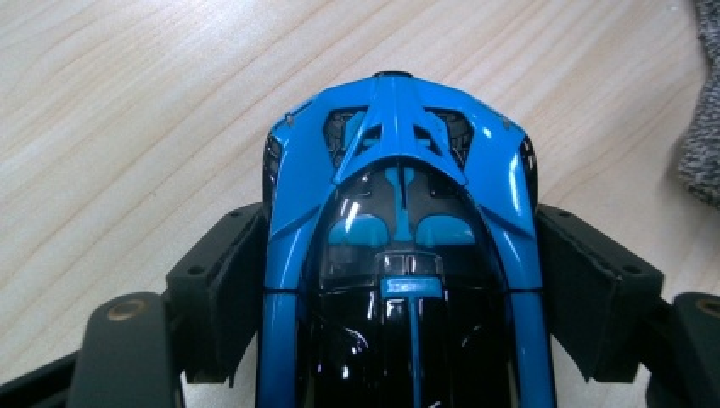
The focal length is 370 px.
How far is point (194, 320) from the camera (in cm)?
6.3
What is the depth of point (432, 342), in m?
0.067
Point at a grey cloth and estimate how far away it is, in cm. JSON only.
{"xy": [698, 167], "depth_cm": 11.3}
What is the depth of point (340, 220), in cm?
8.0
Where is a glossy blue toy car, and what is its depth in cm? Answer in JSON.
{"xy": [403, 317], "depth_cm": 6.9}
